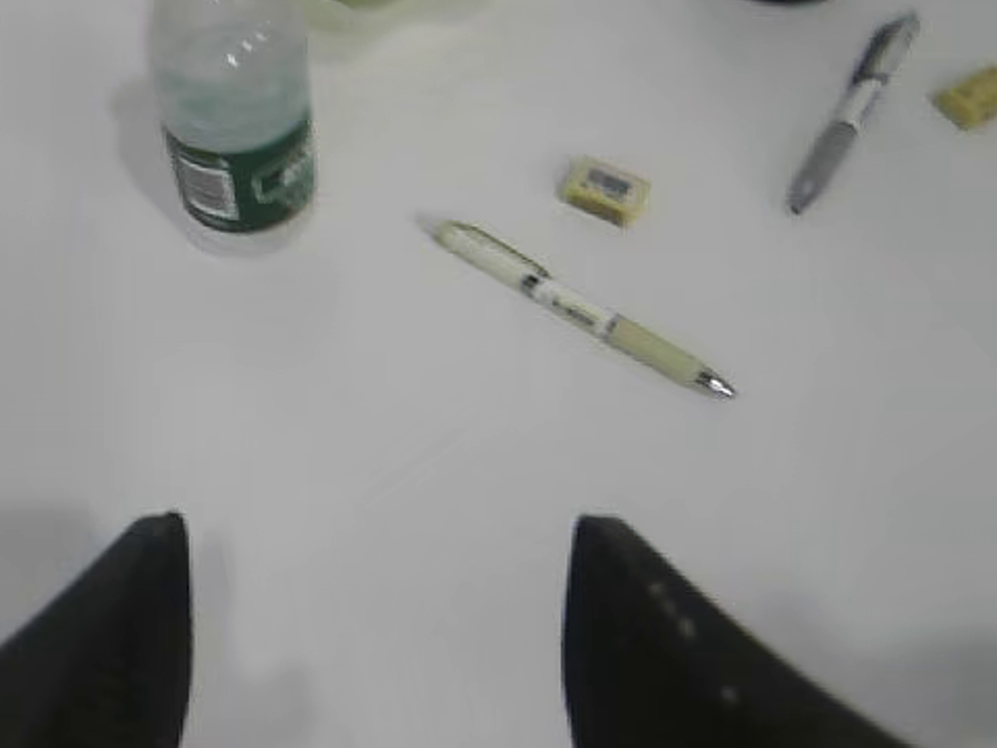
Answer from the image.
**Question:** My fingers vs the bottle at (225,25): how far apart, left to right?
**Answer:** left by 0.048 m

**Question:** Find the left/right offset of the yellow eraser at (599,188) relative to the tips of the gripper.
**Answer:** right by 0.102 m

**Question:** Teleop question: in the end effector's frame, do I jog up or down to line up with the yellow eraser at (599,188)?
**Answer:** down

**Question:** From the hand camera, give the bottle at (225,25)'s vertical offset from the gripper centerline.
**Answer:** up by 0.043 m

